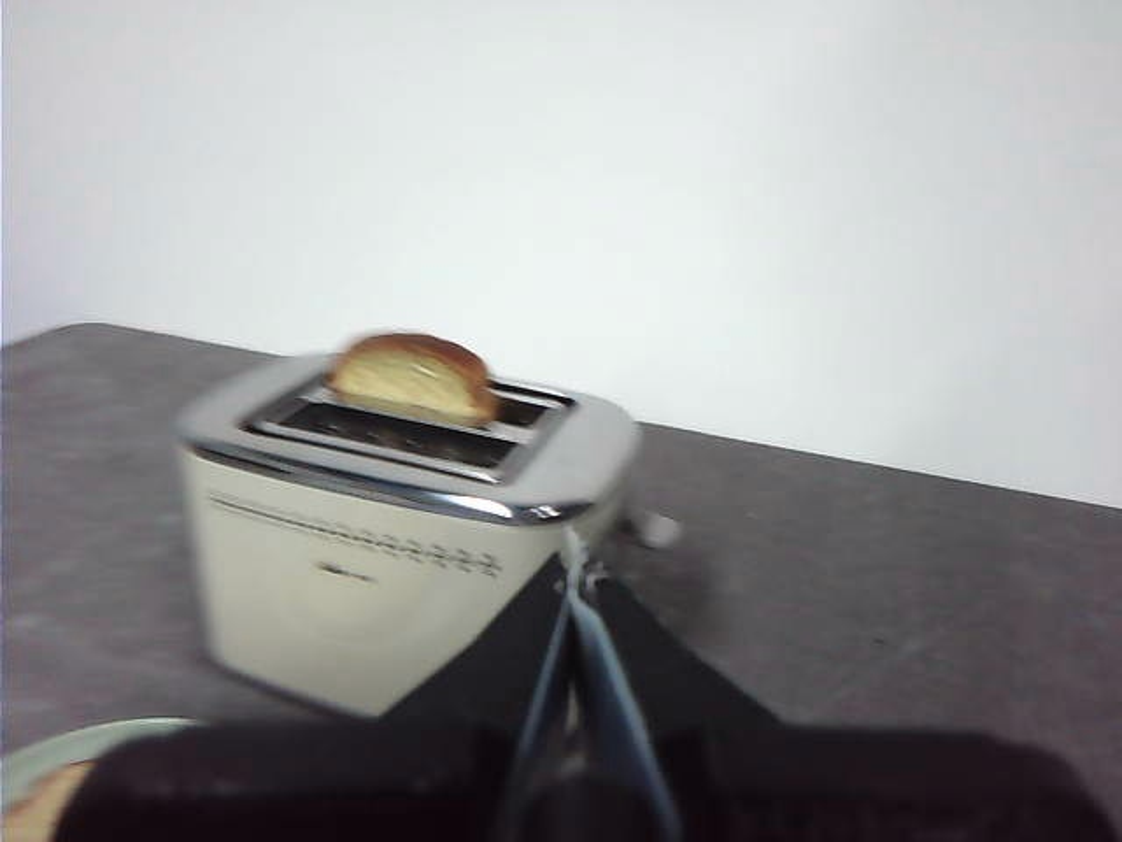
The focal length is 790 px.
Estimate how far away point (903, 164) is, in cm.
69.3
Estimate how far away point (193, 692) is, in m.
0.496
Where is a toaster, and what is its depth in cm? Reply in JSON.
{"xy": [377, 528], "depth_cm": 40.2}
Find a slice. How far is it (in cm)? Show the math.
Pixel: (412, 376)
Opposite edges: (334, 362), (491, 390)
Span in the image = sqrt((491 - 334)^2 + (390 - 362)^2) = 159 px
Actual span ≈ 9.5 cm
Depth = focal length * actual span / span in the image = 790 * 9.5 / 159 = 47.2 cm
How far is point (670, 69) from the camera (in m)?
0.715
